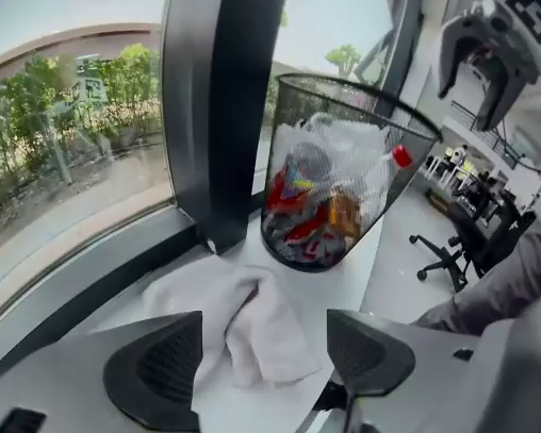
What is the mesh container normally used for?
It is normally used for holding trash.
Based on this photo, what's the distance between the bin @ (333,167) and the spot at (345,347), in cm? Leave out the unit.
17
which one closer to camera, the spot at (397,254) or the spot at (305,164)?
spot at (305,164)
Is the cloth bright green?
No, it's white.
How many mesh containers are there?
There is one mesh container.
